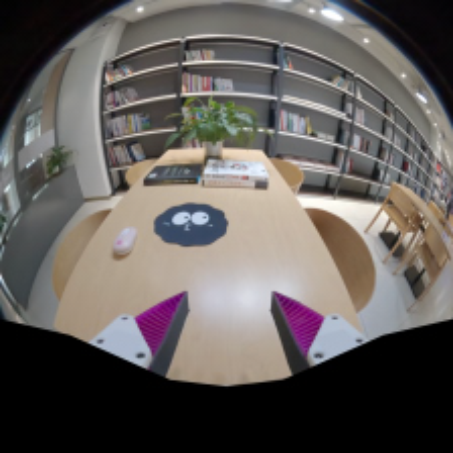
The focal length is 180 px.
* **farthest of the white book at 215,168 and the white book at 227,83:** The white book at 227,83
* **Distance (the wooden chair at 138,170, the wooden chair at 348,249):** 1.236 meters
